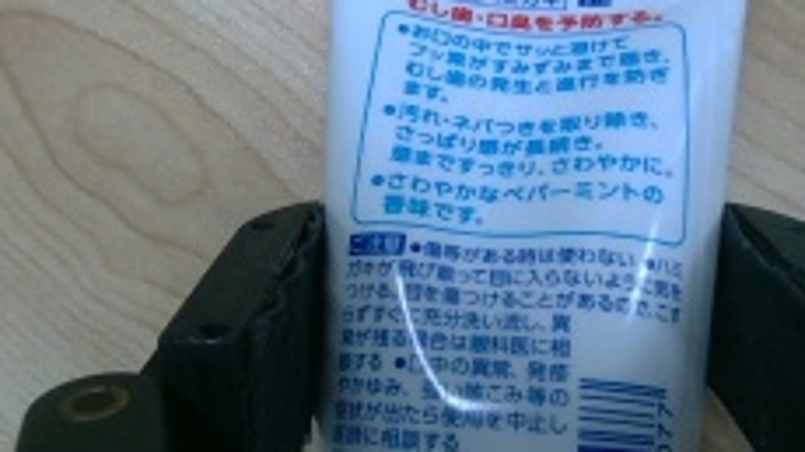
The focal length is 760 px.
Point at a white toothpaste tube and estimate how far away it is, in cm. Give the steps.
Pixel: (540, 29)
Endpoints: (329, 265), (711, 274)
Span in the image = sqrt((711 - 329)^2 + (274 - 265)^2) = 382 px
Real span: about 4.3 cm
Depth = focal length * real span / span in the image = 760 * 4.3 / 382 = 8.6 cm
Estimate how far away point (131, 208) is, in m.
0.115
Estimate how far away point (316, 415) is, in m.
0.085
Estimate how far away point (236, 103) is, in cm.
11.6
